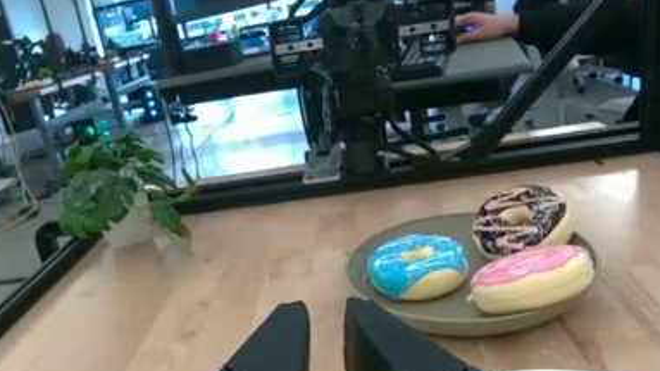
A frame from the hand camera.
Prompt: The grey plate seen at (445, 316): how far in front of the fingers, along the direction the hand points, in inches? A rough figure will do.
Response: 11 in.

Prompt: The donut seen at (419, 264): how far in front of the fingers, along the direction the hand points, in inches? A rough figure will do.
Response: 12 in.

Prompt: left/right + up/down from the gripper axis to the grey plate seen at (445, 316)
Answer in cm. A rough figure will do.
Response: Right by 12 cm, down by 16 cm.

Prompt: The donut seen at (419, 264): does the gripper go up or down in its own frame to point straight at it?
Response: Down.

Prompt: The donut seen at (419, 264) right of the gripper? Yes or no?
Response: Yes.

